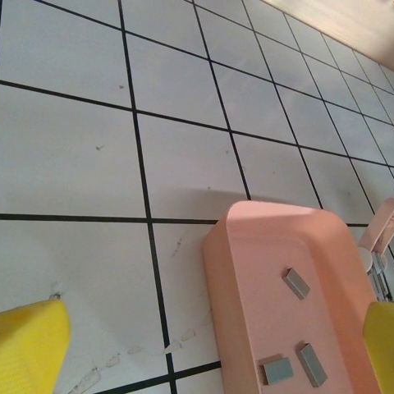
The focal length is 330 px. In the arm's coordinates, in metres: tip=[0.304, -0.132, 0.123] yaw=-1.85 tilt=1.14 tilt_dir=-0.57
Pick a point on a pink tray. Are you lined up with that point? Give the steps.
Pink tray: pixel (279, 217)
Where the gripper would land if it went straight down: (103, 364)
Gap right in the image ≈ 0.109 m
Gap up in the image ≈ 0.108 m
Image right, in the arm's axes = (cos(yaw), sin(yaw)) = (cos(-1.85), sin(-1.85)) = (-0.276, -0.961)
Image up, in the arm's axes = (-sin(yaw), cos(yaw)) = (0.961, -0.276)
Move = gap right * image right + gap up * image up = 0.109 * (-0.276, -0.961) + 0.108 * (0.961, -0.276) = (0.074, -0.135) m
Goal = tip + move = (0.304, -0.132) + (0.074, -0.135) = (0.378, -0.267) m
Length of the move = sqrt(0.074^2 + (-0.135)^2) = 0.154 m
Lined up (within 0.02 m)? 0.154 >= 0.02, so no
